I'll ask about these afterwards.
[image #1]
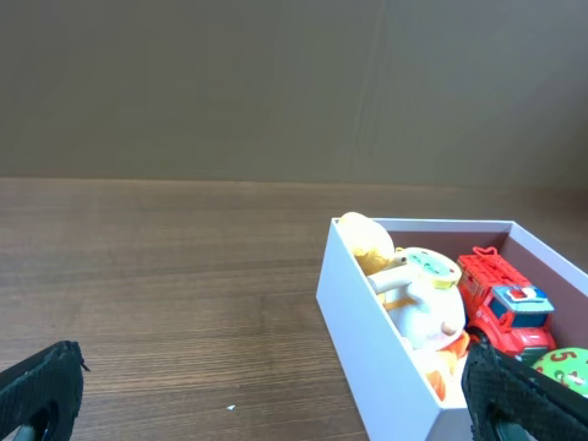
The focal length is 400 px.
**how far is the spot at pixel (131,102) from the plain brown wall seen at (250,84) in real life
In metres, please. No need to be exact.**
0.16 m

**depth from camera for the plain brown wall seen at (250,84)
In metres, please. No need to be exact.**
0.55 m

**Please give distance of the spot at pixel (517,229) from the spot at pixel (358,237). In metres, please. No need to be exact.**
0.18 m

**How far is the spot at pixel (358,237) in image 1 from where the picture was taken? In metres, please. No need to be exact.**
0.32 m

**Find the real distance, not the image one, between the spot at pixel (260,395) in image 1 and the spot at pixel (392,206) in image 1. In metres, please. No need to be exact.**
0.40 m

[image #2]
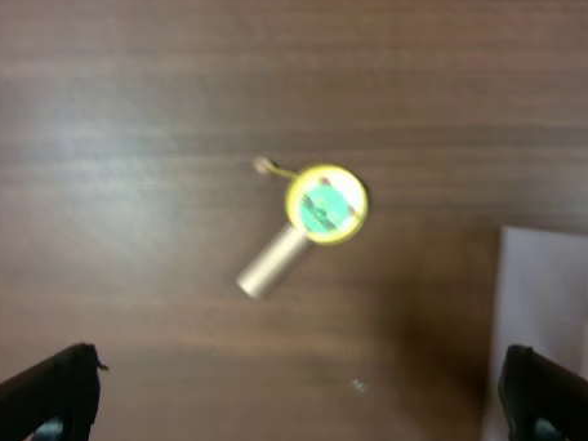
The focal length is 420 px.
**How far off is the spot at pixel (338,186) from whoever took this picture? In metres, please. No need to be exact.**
0.26 m

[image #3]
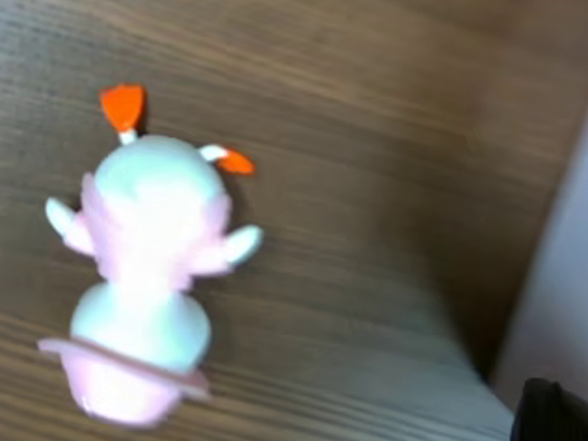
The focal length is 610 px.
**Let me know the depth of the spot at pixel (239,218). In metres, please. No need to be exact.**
0.25 m

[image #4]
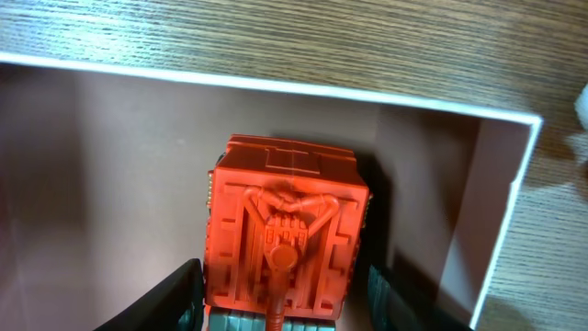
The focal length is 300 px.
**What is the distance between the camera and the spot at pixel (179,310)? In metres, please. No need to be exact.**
0.07 m

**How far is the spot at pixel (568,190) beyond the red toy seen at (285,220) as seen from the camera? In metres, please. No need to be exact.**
0.08 m

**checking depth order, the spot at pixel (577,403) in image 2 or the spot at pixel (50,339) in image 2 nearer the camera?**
the spot at pixel (577,403) in image 2

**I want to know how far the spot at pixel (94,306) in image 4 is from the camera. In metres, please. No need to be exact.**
0.17 m

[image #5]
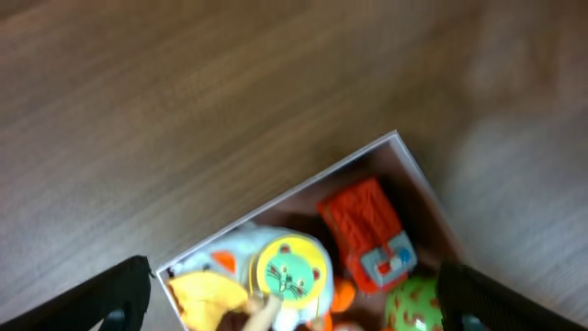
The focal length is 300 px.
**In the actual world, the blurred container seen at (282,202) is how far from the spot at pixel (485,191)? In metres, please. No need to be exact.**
0.21 m

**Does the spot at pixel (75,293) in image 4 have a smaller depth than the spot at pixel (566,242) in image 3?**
yep

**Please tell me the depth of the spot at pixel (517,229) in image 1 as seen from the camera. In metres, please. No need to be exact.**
0.39 m

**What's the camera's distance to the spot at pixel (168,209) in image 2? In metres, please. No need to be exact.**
0.29 m

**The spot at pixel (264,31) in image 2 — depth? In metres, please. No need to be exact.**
0.28 m

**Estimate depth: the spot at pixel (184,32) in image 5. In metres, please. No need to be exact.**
0.30 m

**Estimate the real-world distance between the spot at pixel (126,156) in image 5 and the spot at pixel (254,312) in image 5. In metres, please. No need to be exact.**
0.19 m

